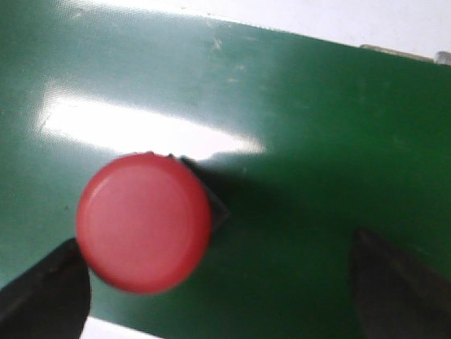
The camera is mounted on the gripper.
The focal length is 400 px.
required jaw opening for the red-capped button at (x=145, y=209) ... 3.4 cm
